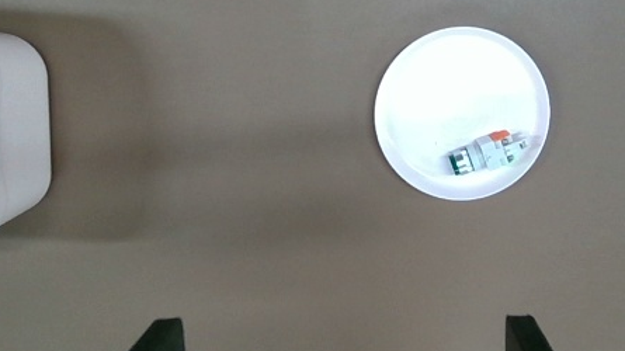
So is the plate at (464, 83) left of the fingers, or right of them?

Right.

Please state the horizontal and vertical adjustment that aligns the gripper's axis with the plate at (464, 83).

Go 10.4 cm right and 5.7 cm up.

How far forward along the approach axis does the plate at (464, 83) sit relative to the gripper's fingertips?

43.1 cm ahead.

